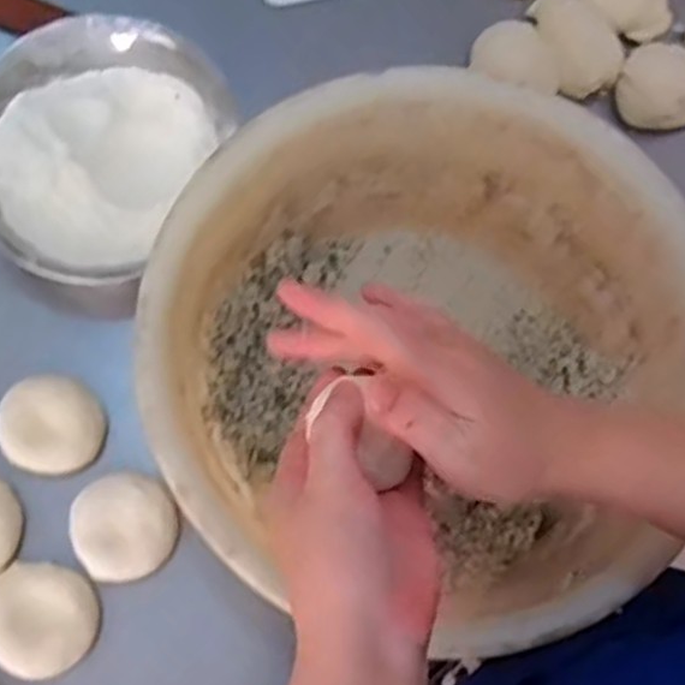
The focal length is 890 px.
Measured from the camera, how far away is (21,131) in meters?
0.608

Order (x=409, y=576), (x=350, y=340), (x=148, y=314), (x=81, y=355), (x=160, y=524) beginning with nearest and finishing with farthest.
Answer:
1. (x=409, y=576)
2. (x=350, y=340)
3. (x=148, y=314)
4. (x=160, y=524)
5. (x=81, y=355)

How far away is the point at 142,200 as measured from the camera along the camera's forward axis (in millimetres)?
608

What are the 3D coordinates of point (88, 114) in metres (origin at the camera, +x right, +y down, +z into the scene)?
(-0.180, -0.161, 0.625)

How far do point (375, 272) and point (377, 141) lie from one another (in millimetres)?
98

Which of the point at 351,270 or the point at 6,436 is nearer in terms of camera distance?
the point at 6,436

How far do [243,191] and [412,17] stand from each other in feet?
0.818

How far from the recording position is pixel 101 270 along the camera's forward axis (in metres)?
0.572

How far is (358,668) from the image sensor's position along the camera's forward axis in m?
0.344

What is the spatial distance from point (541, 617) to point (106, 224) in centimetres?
37.1

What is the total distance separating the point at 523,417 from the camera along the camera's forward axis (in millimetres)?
405

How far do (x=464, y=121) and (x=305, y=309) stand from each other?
0.678 ft

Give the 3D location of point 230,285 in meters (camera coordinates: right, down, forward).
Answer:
(-0.076, -0.038, 0.593)

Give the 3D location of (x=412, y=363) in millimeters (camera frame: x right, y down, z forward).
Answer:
(32, 10, 407)

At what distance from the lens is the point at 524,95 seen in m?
0.547

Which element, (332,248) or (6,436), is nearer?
(6,436)

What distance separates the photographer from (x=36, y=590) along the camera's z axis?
54.4cm

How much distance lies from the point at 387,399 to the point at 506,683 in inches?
6.86

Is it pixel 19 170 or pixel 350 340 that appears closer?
pixel 350 340

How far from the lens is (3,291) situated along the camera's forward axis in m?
0.626

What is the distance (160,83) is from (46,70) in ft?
0.266

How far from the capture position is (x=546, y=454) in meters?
0.402

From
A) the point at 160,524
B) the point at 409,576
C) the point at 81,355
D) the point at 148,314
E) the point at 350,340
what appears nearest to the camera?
the point at 409,576
